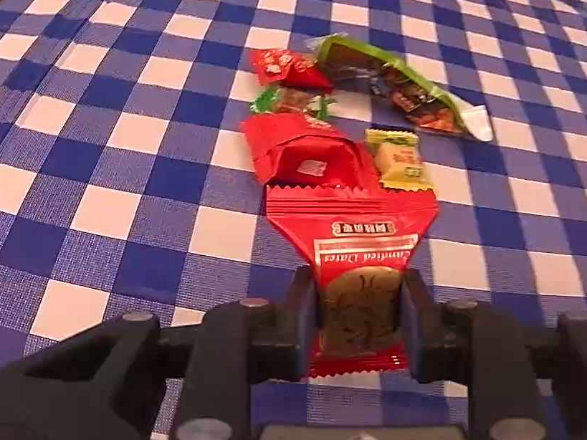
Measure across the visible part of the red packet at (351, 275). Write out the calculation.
Actual size ≈ 5.3 cm
Edge pixels: (350, 371), (352, 189)
Size in the image = √((352 − 350)² + (371 − 189)²) = 182 px
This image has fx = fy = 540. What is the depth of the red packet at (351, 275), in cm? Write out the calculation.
Depth = focal length × actual size ÷ size in the image = 540 × 5.3 ÷ 182 = 15.7 cm
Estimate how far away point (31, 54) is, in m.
0.282
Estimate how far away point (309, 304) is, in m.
0.119
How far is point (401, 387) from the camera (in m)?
0.197
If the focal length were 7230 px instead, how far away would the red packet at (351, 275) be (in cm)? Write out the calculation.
Depth = focal length × actual size ÷ size in the image = 7230 × 5.3 ÷ 182 = 210.5 cm
